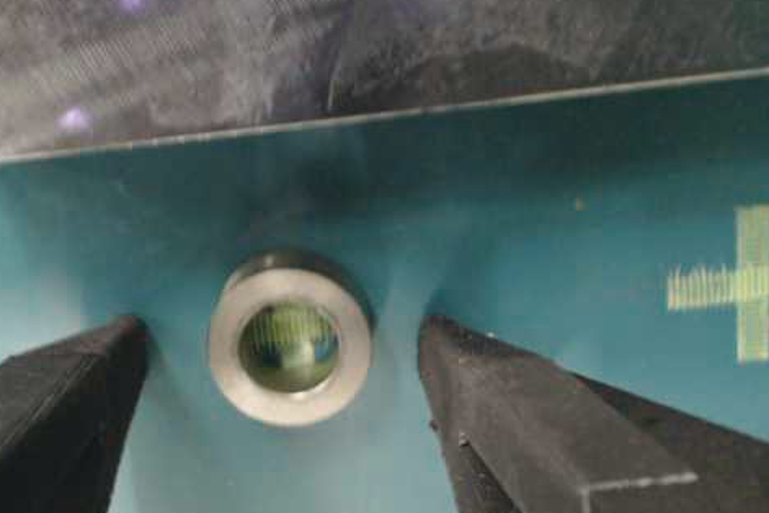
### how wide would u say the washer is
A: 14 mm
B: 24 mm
B

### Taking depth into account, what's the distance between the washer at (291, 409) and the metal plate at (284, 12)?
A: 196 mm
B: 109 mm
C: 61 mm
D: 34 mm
C

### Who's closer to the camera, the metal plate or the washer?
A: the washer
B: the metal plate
B

